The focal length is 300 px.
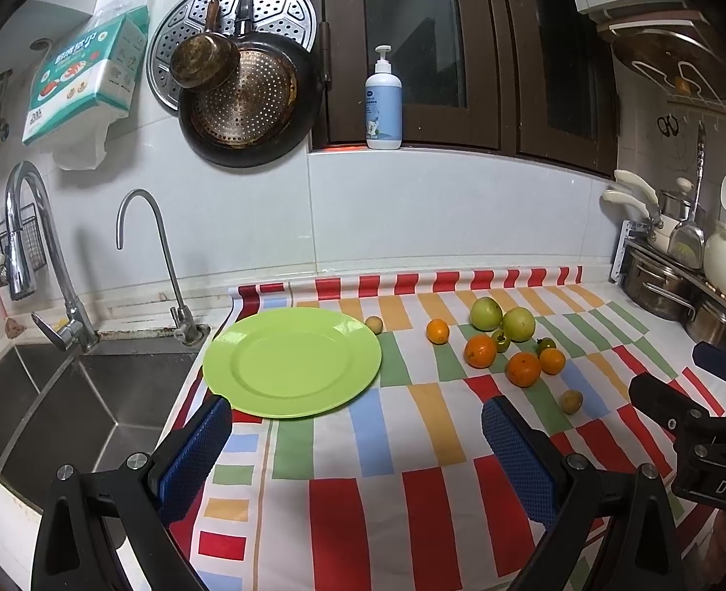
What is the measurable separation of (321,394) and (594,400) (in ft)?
1.098

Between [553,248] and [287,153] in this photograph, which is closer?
[287,153]

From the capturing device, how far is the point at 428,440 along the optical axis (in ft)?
0.858

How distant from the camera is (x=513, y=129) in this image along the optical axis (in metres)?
0.503

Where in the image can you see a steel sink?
(60,394)

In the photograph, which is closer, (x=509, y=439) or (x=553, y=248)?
(x=509, y=439)

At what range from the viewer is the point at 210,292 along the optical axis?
1.657ft

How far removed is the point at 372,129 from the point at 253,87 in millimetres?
202

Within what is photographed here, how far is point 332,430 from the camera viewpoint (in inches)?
10.86

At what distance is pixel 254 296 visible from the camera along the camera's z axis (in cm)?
51.3

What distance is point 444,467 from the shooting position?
23.3cm

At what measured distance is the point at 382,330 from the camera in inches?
17.29

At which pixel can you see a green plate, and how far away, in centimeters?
(291, 360), 36.9 centimeters

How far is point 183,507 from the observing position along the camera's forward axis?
58 mm

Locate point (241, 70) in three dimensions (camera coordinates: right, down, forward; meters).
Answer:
(-0.170, -0.326, 0.319)

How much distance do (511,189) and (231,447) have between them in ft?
1.936

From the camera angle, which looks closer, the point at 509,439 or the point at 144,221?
the point at 509,439

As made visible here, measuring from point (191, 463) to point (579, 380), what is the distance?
0.420 meters

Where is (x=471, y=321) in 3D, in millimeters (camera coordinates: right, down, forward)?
(171, 40, 452)
